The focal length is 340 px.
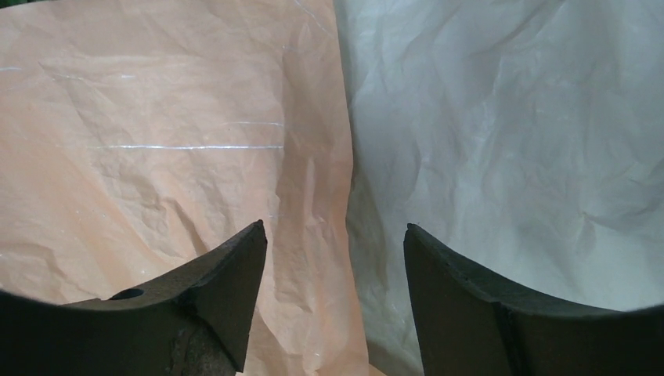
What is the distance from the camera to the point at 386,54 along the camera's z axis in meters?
0.183

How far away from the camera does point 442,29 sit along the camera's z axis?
0.575 feet

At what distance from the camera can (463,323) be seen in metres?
0.082

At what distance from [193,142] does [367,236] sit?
106mm

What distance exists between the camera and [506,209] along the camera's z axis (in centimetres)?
17.9

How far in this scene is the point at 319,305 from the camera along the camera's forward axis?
17.6cm

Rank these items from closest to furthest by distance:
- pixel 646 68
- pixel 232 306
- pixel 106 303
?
pixel 106 303 → pixel 232 306 → pixel 646 68

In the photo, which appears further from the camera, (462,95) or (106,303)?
(462,95)

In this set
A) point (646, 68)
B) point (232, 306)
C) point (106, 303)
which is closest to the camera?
point (106, 303)

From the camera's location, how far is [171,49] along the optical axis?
16.3cm

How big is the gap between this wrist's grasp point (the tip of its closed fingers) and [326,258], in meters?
0.034

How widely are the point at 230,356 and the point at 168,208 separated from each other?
4.12 inches

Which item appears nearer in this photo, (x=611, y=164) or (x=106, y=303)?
(x=106, y=303)

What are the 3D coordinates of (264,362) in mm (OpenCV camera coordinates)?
(-39, 91, 179)

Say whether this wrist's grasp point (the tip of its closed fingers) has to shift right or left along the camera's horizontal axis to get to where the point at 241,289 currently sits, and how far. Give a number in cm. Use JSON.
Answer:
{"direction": "left", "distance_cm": 3.0}

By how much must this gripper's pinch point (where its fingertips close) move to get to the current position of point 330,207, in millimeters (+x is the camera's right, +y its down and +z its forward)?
(-2, -9, 31)

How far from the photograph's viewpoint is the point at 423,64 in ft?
0.587

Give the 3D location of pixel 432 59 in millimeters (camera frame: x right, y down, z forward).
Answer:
(50, -70, 178)

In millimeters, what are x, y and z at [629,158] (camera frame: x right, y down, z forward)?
(144, -16, 164)

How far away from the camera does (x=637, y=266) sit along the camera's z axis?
0.169 meters

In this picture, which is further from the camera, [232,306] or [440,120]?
[440,120]

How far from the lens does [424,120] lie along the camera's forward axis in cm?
18.2

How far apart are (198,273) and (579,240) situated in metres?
0.182

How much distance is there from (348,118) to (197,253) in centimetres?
10.9

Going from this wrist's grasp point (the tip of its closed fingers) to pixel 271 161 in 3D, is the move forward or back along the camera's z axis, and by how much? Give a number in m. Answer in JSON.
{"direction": "forward", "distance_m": 0.024}

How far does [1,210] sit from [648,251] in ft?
1.119

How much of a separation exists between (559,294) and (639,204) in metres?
0.059
